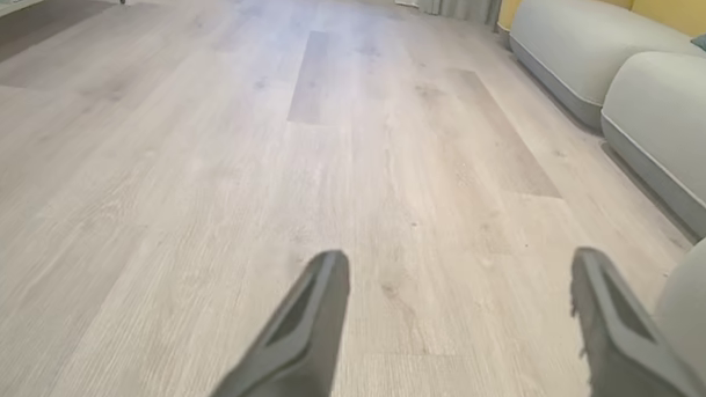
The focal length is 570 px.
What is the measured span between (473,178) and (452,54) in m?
1.335

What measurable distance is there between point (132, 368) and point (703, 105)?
4.236ft

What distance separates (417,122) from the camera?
1.749 metres

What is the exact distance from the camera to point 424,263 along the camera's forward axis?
3.509 feet

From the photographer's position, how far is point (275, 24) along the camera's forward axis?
260.8 centimetres

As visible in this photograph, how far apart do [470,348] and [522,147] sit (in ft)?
3.152

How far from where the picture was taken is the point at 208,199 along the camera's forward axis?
1196 millimetres

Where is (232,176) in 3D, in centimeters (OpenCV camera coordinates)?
(-25.2, -4.7, 129.7)

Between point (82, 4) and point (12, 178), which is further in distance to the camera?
point (82, 4)

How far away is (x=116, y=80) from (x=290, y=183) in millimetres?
723

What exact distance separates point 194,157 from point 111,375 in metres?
0.648

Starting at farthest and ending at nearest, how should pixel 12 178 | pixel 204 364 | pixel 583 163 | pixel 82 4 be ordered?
pixel 82 4, pixel 583 163, pixel 12 178, pixel 204 364

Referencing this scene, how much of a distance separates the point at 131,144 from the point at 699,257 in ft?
3.894

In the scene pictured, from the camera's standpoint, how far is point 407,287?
997 millimetres

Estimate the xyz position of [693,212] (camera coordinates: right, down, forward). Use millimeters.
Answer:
(805, 34, 1226)

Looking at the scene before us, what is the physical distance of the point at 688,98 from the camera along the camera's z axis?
130.7 centimetres

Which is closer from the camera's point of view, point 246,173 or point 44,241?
point 44,241

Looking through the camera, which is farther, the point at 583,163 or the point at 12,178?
the point at 583,163

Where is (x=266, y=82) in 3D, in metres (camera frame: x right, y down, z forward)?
(-0.267, -0.367, 1.891)

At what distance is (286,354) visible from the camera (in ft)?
0.301

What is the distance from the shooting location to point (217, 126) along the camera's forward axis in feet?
4.975

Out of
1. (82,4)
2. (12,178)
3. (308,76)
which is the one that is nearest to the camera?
(12,178)

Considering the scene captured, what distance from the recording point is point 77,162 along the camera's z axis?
4.182 feet
